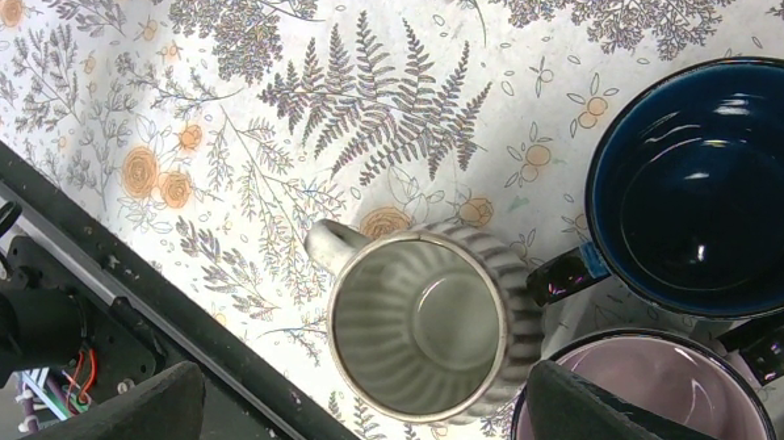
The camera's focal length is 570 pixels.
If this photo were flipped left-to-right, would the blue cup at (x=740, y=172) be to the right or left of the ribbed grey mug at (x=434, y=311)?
left
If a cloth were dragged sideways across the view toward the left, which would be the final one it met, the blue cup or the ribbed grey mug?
the ribbed grey mug
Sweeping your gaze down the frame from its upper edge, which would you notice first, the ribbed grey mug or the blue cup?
the blue cup
